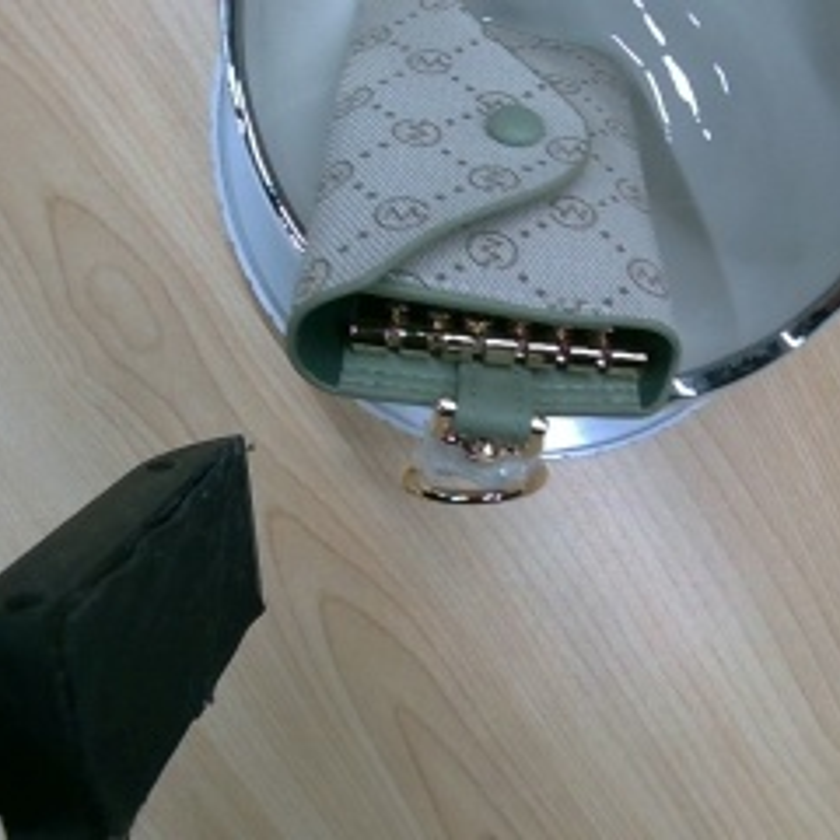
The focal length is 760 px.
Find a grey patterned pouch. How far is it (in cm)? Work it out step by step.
Location: (484, 288)
Opposite edges: (324, 190), (659, 262)
Apparent span = sqrt((659 - 324)^2 + (262 - 190)^2) = 343 px
Real span: about 5.7 cm
Depth = focal length * real span / apparent span = 760 * 5.7 / 343 = 12.6 cm
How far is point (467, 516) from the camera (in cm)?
22.0
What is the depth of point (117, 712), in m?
0.064
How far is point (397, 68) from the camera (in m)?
0.145
